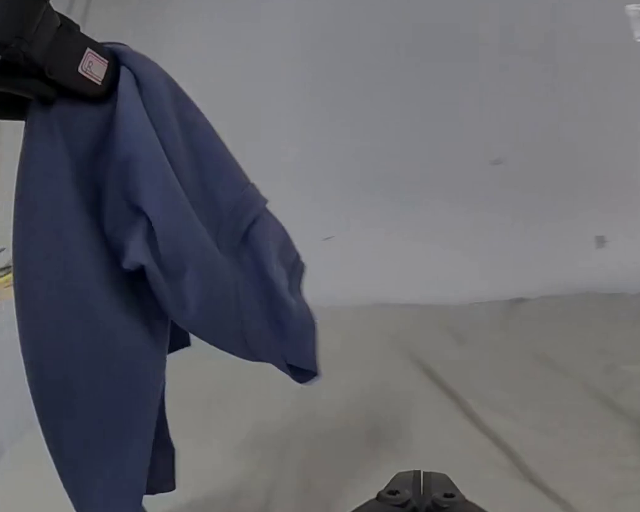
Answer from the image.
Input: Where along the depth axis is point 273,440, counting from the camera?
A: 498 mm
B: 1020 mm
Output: A
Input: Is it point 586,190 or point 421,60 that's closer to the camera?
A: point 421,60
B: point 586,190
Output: B
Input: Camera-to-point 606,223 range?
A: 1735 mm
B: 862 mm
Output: B
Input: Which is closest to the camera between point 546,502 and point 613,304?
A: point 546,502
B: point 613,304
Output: A
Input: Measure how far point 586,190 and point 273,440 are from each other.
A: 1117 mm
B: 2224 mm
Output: A
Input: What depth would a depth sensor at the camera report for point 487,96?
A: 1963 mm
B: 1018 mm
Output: B
